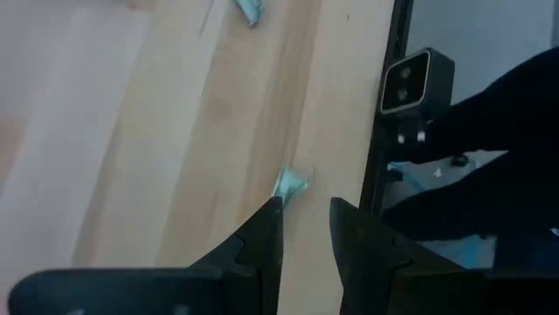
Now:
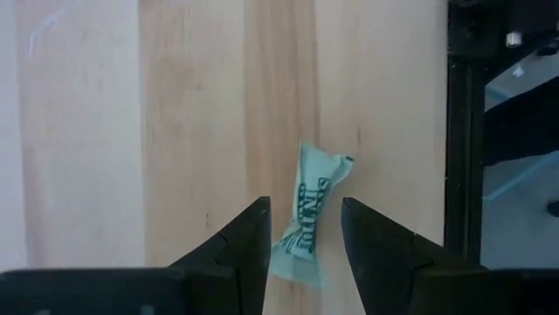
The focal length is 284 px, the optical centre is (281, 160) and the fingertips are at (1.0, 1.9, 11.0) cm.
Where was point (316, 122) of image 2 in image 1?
[293, 155]
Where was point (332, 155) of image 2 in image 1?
[299, 174]
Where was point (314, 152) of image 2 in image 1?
[289, 171]
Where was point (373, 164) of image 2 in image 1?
[320, 187]
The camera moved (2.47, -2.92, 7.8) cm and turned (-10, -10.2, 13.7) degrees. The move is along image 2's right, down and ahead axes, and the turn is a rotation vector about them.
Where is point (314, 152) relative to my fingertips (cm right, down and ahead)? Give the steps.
Same point in image 1: (289, 171)
Lens distortion: small
Corrected for the turn = (289, 171) rotated by (10, 10.2, -13.7) degrees = (337, 113)
Disparity in y = 113 - 152 = -39 px
Pixels from centre = 113 - 160 = -47 px
Depth = (focal length · move down - pixels from centre · move ahead) / disparity = (284 · (-2.92) - (-47) · 7.8) / (-39) = (-829.28 - (-366.6)) / (-39) = -462.68 / (-39) = 11.9 cm
Right of the camera = (x - centre x) · depth / focal length = (314 - 281) · 11.9 / 284 = 1.4 cm
Down from the camera = (y - centre y) · depth / focal length = (152 - 160) · 11.9 / 284 = -0.3 cm
From the fingertips = (right, down, depth) - fingertips = (1.4, -0.3, 11.9) - (1.0, 1.9, 11.0) = (0.4, -2.2, 0.9) cm
Between the fingers? no
